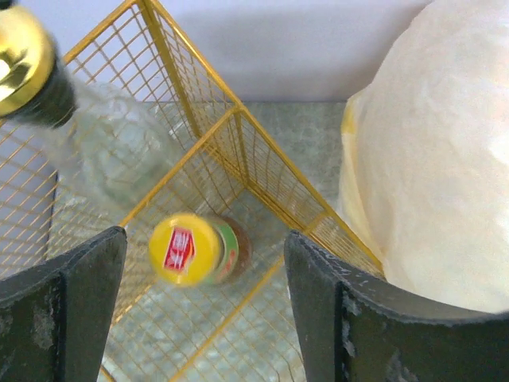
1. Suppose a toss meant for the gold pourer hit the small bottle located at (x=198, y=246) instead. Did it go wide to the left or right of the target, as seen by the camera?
Right
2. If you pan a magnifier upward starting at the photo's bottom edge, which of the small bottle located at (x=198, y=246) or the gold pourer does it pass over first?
The small bottle
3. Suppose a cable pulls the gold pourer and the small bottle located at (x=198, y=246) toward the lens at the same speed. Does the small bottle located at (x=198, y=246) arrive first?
No
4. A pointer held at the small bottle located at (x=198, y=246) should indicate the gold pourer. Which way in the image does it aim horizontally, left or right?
Left
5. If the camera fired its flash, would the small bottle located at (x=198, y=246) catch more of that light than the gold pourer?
No
